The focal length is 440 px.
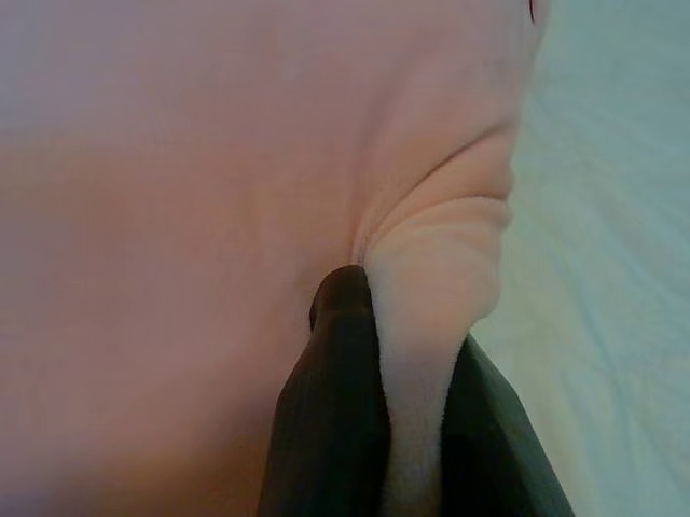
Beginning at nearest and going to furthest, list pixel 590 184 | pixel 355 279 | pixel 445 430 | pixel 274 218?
pixel 445 430, pixel 355 279, pixel 274 218, pixel 590 184

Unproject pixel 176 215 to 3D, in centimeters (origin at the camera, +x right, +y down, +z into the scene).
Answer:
(-3.8, -0.9, 9.7)

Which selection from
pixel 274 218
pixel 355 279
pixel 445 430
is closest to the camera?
pixel 445 430

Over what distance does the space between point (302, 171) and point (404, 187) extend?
0.025 metres

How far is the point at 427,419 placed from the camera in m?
0.059

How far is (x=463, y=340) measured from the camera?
2.64 inches

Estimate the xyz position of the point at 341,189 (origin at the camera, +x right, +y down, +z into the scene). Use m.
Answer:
(-0.001, -0.016, 0.105)

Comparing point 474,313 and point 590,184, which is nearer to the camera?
point 474,313

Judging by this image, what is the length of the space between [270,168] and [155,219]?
0.092 ft

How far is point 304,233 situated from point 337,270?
0.021 meters

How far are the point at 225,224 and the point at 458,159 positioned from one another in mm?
60

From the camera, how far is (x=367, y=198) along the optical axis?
9.9 centimetres

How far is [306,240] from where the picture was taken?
0.332 ft

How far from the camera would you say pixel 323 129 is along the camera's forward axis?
10.6 centimetres

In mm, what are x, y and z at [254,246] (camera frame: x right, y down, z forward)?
(-20, -2, 99)

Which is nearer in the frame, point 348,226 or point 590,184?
point 348,226

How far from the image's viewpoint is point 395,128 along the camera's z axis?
0.106m

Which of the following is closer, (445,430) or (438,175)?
(445,430)

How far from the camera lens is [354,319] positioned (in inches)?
2.66

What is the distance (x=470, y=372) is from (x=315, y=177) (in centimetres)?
6.0

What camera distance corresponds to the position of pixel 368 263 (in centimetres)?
8.6

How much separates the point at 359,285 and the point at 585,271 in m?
0.159

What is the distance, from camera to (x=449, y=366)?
0.207 feet
